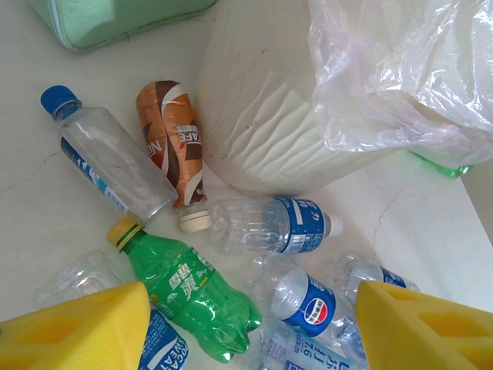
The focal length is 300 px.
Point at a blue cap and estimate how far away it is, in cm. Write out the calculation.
Pixel: (55, 96)
Opposite edges: (43, 106), (69, 90)
Span in the image = √((69 - 43)² + (106 - 90)²) = 31 px
True span ≈ 2.9 cm
Distance = focal length · true span / span in the image = 300 · 2.9 / 31 = 28.1 cm
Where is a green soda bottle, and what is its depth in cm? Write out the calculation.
Pixel: (190, 293)
Opposite edges: (115, 225), (249, 345)
Span in the image = √((249 - 115)² + (345 - 225)²) = 180 px
True span ≈ 16.1 cm
Distance = focal length · true span / span in the image = 300 · 16.1 / 180 = 26.8 cm
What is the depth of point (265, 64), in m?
0.224
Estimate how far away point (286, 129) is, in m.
0.254
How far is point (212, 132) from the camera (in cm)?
33.1
